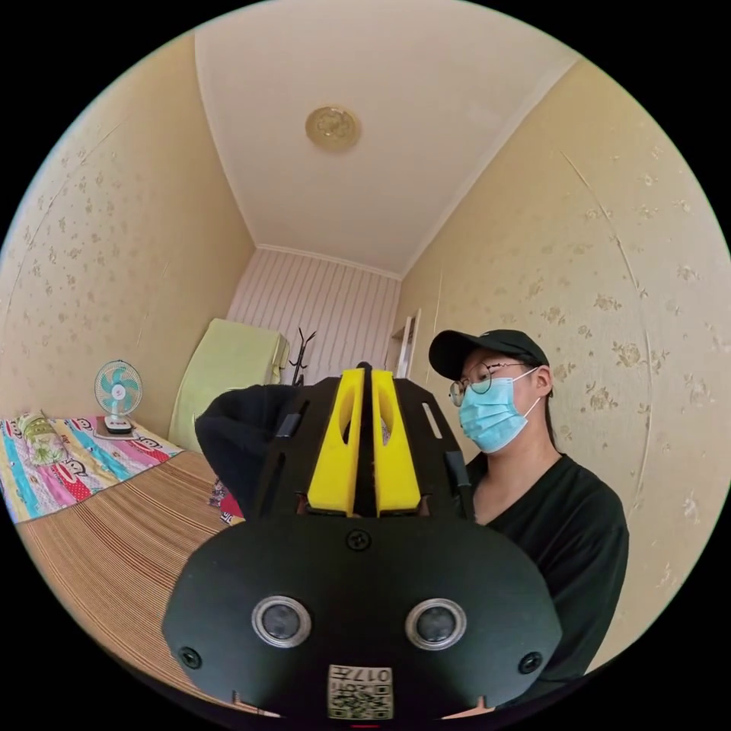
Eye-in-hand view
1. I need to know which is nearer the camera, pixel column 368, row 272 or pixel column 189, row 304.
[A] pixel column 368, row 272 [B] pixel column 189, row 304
[B] pixel column 189, row 304
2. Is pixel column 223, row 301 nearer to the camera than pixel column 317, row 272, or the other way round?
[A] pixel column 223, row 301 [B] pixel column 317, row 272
[A] pixel column 223, row 301
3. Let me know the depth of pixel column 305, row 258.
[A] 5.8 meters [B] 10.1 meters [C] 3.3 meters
[C] 3.3 meters
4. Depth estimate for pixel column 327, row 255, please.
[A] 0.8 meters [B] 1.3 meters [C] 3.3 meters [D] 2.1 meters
[C] 3.3 meters
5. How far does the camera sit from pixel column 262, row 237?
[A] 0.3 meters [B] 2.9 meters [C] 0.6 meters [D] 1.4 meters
[B] 2.9 meters
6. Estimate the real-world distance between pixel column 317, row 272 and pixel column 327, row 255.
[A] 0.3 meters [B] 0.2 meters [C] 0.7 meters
[A] 0.3 meters
